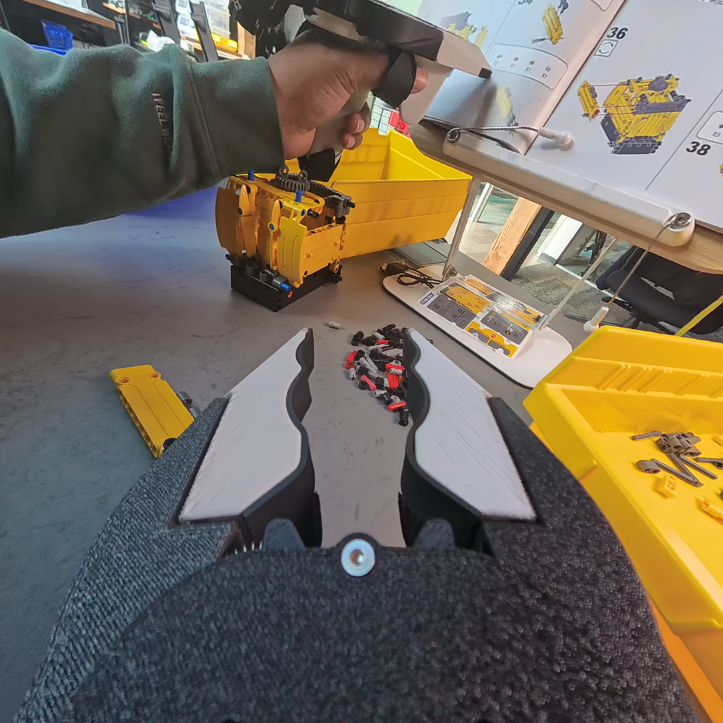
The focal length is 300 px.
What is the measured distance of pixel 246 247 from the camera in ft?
0.89

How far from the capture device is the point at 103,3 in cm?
350.4

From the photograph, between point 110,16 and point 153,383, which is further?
point 110,16

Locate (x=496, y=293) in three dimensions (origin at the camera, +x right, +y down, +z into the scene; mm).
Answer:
(205, -103, 459)

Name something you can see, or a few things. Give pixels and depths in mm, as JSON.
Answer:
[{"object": "green sleeve", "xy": [117, 125], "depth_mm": 202}, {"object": "booklet", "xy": [626, 98], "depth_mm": 233}, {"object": "sticker sheet", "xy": [477, 313], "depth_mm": 371}, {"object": "part-built yellow brick model", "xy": [281, 234], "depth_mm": 246}, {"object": "yellow bin", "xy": [626, 391], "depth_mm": 246}]

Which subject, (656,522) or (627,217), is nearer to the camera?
(656,522)

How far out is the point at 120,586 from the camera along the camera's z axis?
2.02 inches

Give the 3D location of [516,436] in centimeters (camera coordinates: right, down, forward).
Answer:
(4.1, 2.0, 8.0)

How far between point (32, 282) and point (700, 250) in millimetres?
510

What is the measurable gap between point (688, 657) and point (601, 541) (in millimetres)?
185

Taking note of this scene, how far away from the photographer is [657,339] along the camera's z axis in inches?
8.43

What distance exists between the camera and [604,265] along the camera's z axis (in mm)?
3161

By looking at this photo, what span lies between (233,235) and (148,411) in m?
0.17

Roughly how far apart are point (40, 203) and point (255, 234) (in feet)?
0.46

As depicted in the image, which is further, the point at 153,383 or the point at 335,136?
the point at 335,136

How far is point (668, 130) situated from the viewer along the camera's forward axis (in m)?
0.22

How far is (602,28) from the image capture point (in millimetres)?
235

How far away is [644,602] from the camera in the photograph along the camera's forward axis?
5.0 centimetres
